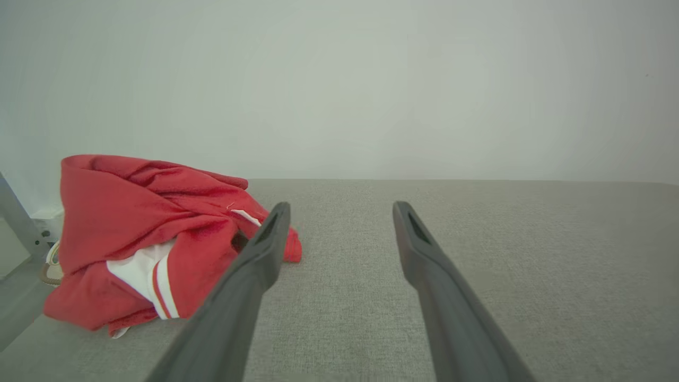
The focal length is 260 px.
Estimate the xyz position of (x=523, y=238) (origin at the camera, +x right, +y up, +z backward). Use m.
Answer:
(0.218, -0.066, -0.300)

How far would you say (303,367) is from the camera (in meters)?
0.184

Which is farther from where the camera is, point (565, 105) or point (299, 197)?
point (565, 105)

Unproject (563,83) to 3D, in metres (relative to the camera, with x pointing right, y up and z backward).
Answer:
(0.463, 0.203, -0.517)

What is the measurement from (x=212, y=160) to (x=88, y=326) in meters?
0.470

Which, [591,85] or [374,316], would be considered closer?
[374,316]

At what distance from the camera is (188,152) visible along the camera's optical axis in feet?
2.008

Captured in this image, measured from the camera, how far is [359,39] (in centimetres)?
49.1

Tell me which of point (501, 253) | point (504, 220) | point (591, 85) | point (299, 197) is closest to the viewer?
point (501, 253)

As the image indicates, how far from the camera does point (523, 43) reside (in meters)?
0.486

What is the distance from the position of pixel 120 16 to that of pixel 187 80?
0.163 meters

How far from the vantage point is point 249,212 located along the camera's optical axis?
0.805 ft

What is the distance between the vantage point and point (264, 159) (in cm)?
61.2

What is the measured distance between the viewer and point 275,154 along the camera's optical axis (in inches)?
23.80

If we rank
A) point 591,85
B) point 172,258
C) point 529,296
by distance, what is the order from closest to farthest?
point 172,258 < point 529,296 < point 591,85

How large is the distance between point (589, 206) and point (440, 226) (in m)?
0.249

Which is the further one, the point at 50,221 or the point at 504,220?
the point at 50,221

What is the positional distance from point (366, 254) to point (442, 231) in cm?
10.3

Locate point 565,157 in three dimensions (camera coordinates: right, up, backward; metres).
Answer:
(0.527, 0.058, -0.586)

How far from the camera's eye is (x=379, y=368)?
18.1cm

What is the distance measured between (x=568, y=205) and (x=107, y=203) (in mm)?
550

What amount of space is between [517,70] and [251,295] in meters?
0.634

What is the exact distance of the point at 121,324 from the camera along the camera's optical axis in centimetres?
20.2
